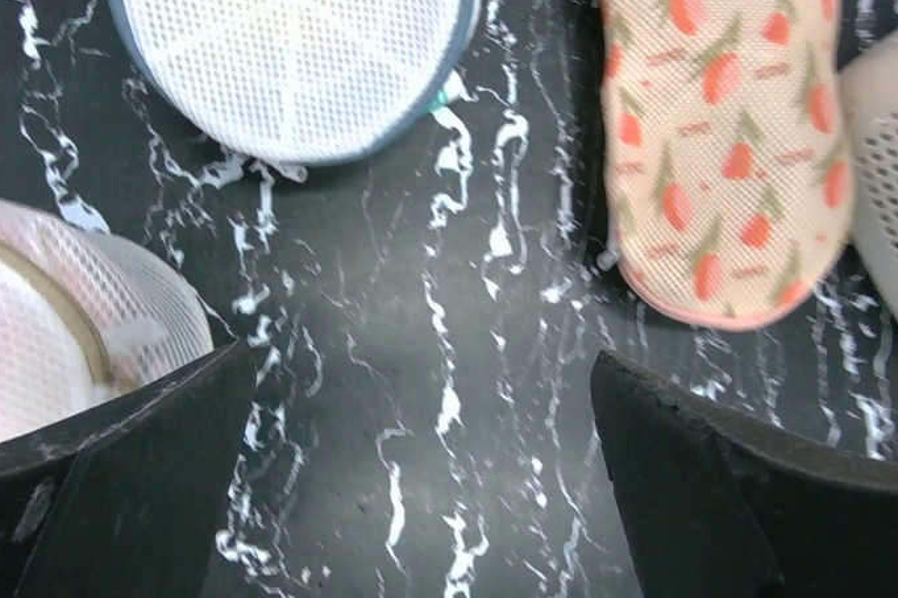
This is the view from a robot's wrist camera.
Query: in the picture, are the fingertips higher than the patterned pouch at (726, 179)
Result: no
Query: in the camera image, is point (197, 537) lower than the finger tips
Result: yes
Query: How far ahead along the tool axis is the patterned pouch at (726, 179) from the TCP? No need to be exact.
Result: 20cm
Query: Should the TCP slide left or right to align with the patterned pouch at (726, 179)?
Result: right
